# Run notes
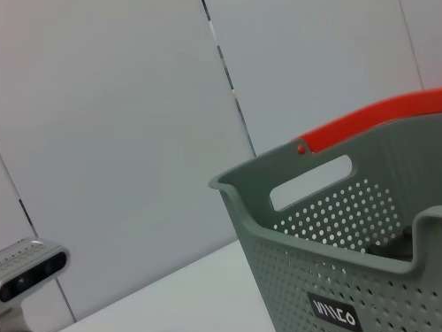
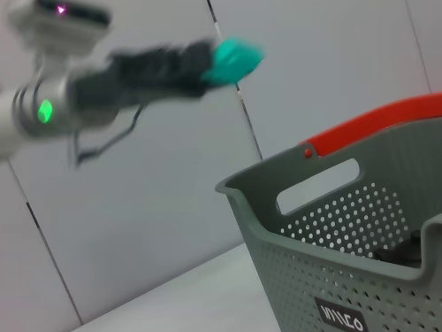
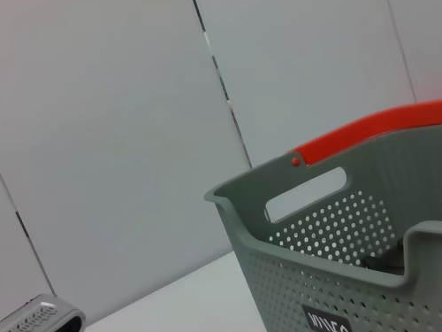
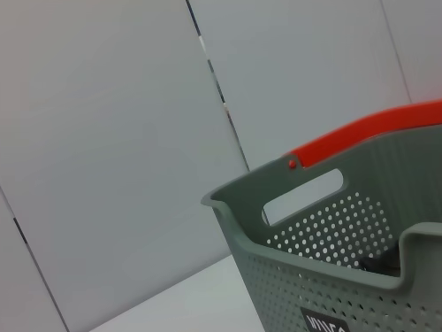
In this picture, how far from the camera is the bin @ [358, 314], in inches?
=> 13.8
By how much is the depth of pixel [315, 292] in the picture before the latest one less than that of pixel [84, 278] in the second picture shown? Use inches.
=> 18.1
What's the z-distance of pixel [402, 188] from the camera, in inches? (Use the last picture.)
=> 24.1
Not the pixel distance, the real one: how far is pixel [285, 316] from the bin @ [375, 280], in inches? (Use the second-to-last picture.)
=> 6.3
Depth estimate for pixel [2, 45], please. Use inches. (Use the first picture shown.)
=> 31.2
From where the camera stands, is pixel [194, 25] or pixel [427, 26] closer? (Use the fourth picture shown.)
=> pixel [427, 26]
